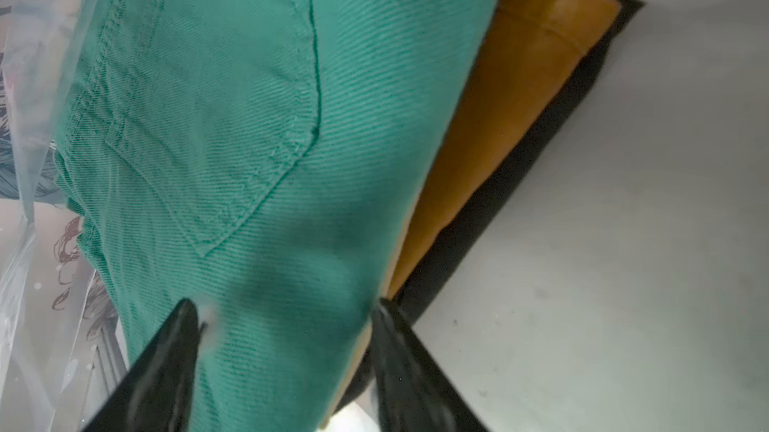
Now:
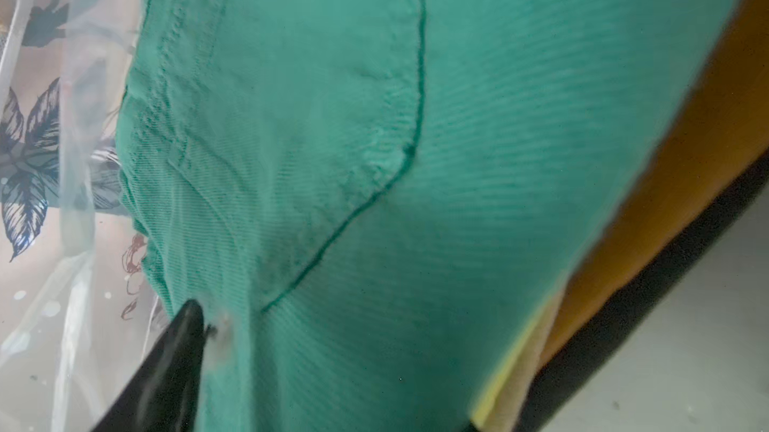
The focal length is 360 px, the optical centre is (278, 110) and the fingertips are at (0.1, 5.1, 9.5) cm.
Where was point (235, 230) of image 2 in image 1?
[168, 199]
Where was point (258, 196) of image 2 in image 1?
[189, 169]
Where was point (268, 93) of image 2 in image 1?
[201, 82]
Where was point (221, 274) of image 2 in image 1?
[154, 237]
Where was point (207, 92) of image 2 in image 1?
[145, 79]
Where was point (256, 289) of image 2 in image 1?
[197, 241]
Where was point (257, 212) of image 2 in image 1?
[189, 182]
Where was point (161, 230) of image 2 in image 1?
[98, 206]
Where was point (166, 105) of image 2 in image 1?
[104, 90]
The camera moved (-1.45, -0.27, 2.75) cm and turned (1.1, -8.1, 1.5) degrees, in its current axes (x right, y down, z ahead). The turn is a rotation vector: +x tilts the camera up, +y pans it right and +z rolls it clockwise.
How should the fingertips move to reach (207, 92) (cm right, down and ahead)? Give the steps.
In image 1: (145, 79)
Lens distortion: small, but non-square pixels can throw off triangulation
Depth by eye ~ 15.2 cm
Right of the camera = (x - centre x) * depth / focal length = (207 - 278) * 15.2 / 360 = -3.0 cm
Down from the camera = (y - centre y) * depth / focal length = (92 - 110) * 15.2 / 360 = -0.8 cm
Offset = (right, down, depth) - fingertips = (-3.0, -0.8, 15.2) - (0.1, 5.1, 9.5) = (-3.1, -5.9, 5.7) cm
Between the fingers? no
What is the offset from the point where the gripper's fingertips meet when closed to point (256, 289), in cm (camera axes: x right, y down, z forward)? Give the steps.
In image 1: (197, 241)
Lens distortion: small
Without the rotation = (197, 241) rotated by (-1.1, 8.1, -1.5) degrees = (252, 247)
Shift in y = 247 - 289 = -42 px
Pixels from centre = 247 - 110 = 137 px
Depth = (focal length * move down - pixels from centre * move ahead) / shift = (360 * (-0.27) - 137 * 2.75) / (-42) = (-97.2 - 376.75) / (-42) = -473.95 / (-42) = 11.3 cm
Right of the camera ~ -0.7 cm
Down from the camera ~ 5.2 cm
Offset = (right, down, depth) - fingertips = (-0.7, 5.2, 11.3) - (0.1, 5.1, 9.5) = (-0.8, 0.1, 1.8) cm
Between the fingers? no
